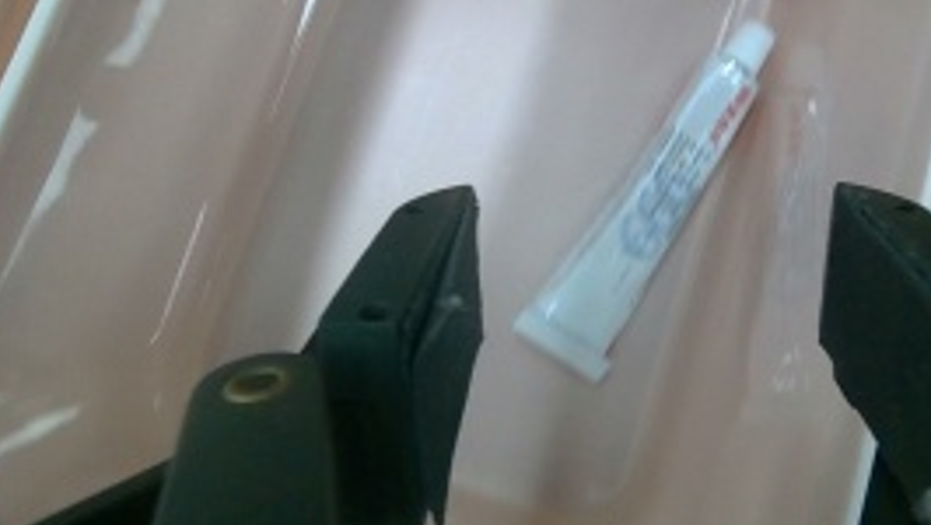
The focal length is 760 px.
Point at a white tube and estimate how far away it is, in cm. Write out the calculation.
Pixel: (652, 194)
Endpoints: (554, 354), (755, 81)
Apparent size = sqrt((755 - 554)^2 + (354 - 81)^2) = 339 px
Real size: about 11.4 cm
Depth = focal length * real size / apparent size = 760 * 11.4 / 339 = 25.6 cm
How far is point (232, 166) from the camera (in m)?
0.24
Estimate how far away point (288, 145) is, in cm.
24.6
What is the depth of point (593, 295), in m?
0.25
